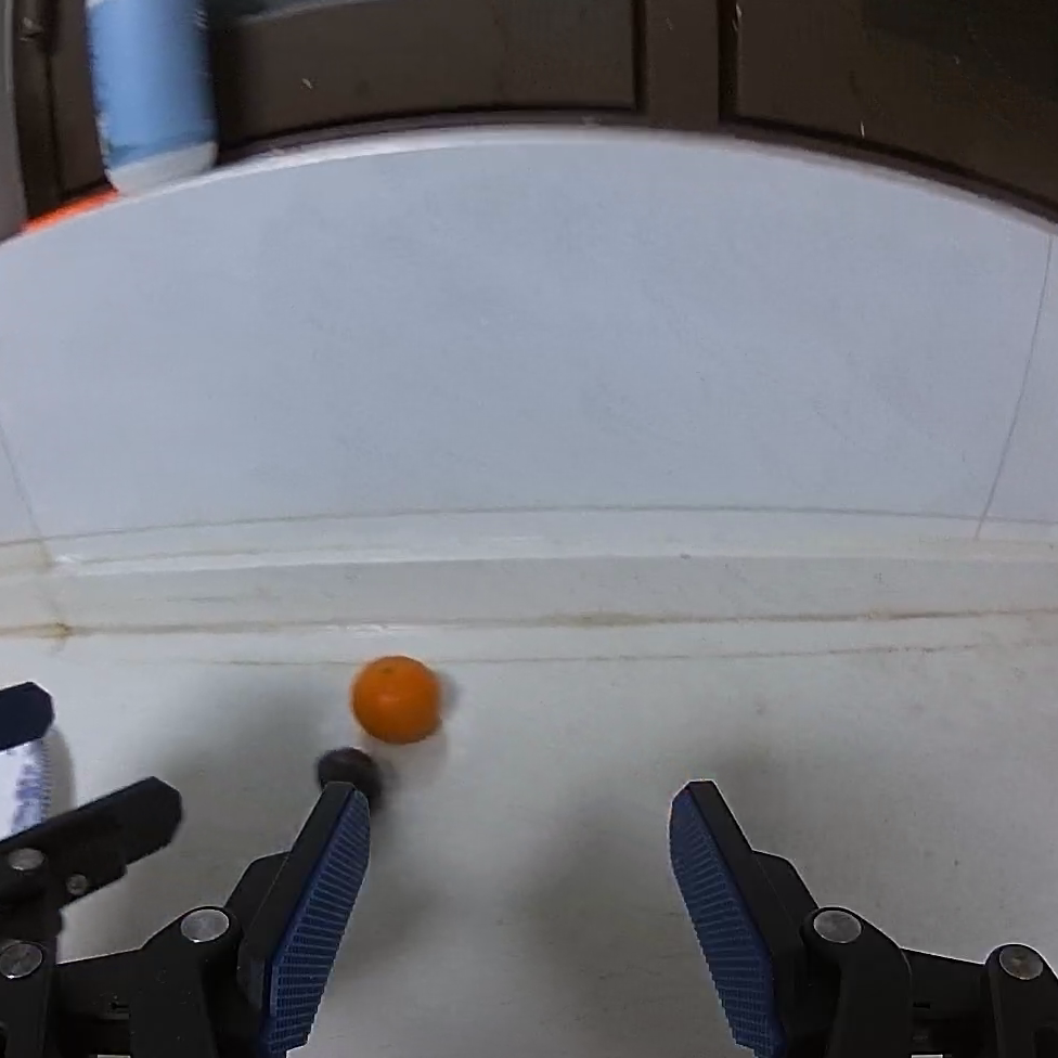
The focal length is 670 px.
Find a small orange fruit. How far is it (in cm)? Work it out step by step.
Pixel: (398, 694)
Opposite edges: (351, 700), (440, 700)
Apparent size = 440 − 351 = 89 px
Physical size ≈ 4.0 cm
Depth = focal length × physical size ÷ apparent size = 670 × 4.0 ÷ 89 = 30.1 cm
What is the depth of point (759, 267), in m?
0.258
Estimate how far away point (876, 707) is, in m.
0.310
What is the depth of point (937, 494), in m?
0.330
